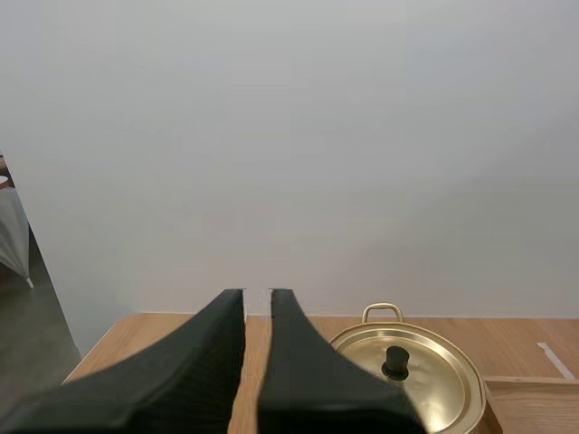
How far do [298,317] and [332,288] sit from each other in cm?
48.1

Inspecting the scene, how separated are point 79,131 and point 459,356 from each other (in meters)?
0.57

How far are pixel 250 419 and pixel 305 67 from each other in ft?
1.42

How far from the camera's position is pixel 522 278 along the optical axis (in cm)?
53.5

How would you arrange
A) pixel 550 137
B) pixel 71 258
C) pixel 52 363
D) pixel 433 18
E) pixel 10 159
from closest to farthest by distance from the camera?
pixel 433 18 < pixel 550 137 < pixel 10 159 < pixel 71 258 < pixel 52 363

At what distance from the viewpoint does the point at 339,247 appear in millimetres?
540

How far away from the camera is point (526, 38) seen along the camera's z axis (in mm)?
416

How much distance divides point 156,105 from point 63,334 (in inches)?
53.33

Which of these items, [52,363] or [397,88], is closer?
[397,88]

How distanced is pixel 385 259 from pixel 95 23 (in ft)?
1.66

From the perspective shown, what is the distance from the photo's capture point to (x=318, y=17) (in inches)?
16.41

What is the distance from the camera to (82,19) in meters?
0.43

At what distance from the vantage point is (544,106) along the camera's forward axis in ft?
1.46

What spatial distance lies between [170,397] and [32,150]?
0.59 metres

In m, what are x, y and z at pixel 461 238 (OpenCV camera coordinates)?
(0.246, 0.033, 0.519)

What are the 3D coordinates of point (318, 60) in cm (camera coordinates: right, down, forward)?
(2.8, -19.5, 43.7)

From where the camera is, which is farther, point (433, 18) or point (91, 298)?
point (91, 298)

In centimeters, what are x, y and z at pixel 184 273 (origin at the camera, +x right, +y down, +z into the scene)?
(-18.4, 9.4, 57.8)

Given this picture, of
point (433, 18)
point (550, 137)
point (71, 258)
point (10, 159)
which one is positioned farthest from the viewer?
point (71, 258)

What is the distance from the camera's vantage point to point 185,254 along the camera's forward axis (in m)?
0.56

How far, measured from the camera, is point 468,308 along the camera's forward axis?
1.843 feet

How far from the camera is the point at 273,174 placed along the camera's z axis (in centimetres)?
50.0

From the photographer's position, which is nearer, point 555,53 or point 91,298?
point 555,53
